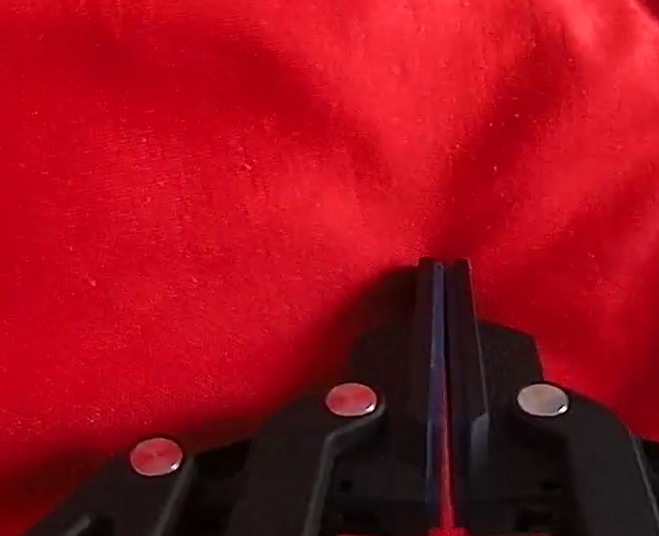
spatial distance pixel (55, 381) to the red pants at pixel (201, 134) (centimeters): 5
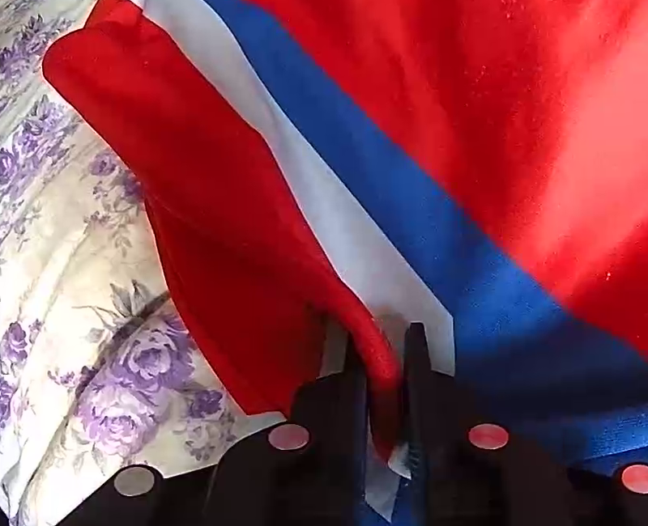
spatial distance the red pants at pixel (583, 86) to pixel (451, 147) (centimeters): 4
